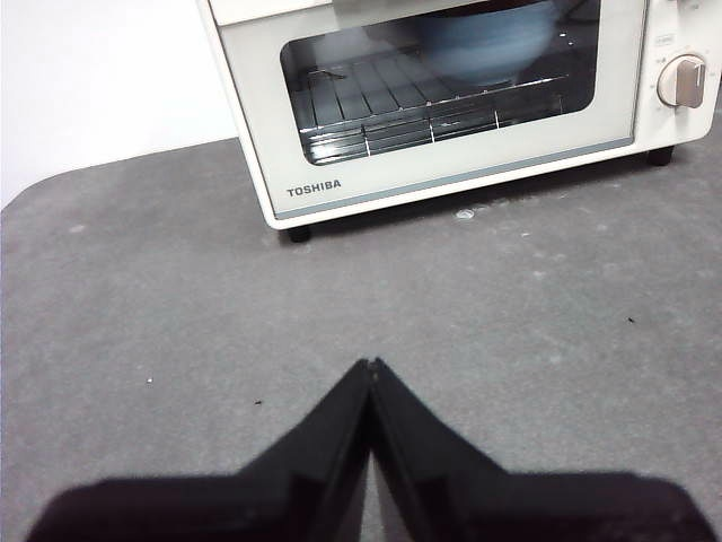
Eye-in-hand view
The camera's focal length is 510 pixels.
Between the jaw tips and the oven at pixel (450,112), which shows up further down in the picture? the jaw tips
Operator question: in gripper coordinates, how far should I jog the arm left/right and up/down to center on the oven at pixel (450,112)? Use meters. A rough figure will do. right 0.06 m; up 0.05 m
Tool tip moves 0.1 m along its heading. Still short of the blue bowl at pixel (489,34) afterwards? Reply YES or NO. YES
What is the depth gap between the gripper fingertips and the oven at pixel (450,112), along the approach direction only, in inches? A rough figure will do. 11 in
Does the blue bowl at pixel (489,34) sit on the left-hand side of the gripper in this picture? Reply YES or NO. NO
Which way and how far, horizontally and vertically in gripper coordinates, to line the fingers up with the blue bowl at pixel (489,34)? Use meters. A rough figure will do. right 0.08 m; up 0.10 m
